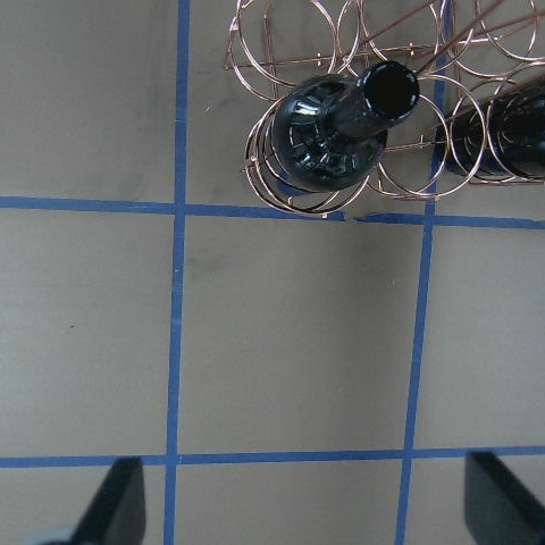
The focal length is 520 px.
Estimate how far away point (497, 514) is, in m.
0.124
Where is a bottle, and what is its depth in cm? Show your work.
Location: (333, 122)
Edges: (336, 74), (360, 182)
Span in the image = √((360 - 336)² + (182 - 74)²) = 111 px
True span ≈ 6.6 cm
Depth = focal length × true span / span in the image = 520 × 6.6 / 111 = 30.9 cm
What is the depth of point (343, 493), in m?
0.535
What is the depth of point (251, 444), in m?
0.514
